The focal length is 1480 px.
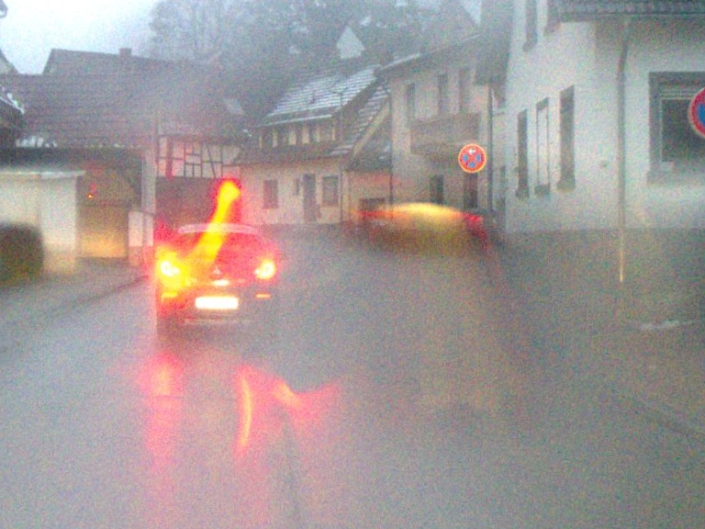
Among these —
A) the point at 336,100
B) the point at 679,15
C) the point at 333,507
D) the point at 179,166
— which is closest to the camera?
the point at 333,507

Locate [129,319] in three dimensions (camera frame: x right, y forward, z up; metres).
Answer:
(-2.80, 18.53, -0.66)

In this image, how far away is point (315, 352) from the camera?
59.8 ft

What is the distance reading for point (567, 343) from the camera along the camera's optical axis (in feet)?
65.5

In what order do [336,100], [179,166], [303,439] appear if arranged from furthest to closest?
[179,166] > [336,100] > [303,439]

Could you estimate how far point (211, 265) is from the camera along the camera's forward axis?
18.6 metres

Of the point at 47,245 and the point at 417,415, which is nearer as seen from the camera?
the point at 417,415

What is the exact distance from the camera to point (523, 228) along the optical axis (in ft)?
102

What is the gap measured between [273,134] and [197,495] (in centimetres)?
6918

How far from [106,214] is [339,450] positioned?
4057 centimetres

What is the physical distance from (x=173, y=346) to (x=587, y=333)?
19.1ft

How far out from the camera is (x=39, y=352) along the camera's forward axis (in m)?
16.2

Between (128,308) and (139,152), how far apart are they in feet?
90.7

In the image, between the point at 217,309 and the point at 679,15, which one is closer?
the point at 217,309

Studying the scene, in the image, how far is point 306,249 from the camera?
18687 mm

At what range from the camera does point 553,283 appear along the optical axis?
27455 millimetres

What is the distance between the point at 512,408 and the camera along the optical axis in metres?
12.9

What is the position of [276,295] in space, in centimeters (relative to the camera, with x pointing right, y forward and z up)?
(-96, 1871, -37)

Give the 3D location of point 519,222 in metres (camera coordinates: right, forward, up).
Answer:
(3.48, 31.89, 0.85)

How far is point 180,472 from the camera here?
8865mm

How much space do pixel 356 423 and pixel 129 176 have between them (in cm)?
3519

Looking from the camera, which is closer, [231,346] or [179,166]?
[231,346]

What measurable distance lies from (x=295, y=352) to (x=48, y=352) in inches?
130
